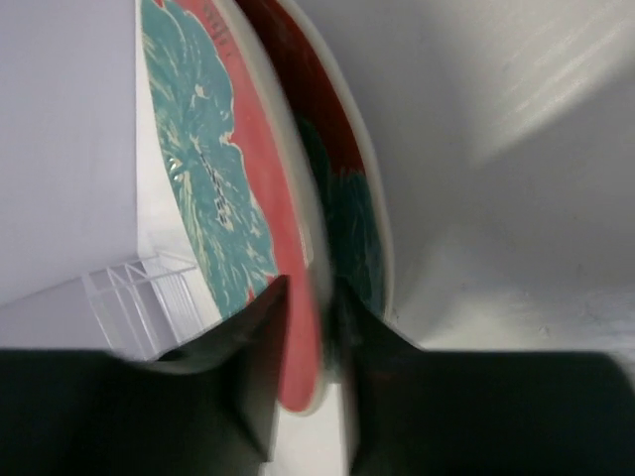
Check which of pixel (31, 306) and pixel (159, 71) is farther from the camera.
pixel (31, 306)
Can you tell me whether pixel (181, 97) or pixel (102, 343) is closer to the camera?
pixel (181, 97)
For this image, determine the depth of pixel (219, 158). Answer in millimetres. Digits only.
196
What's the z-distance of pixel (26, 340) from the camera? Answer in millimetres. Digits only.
810
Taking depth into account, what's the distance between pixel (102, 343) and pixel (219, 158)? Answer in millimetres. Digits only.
848
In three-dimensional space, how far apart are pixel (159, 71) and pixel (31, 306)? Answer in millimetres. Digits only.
858
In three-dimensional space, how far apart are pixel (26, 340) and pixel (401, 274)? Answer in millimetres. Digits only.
945
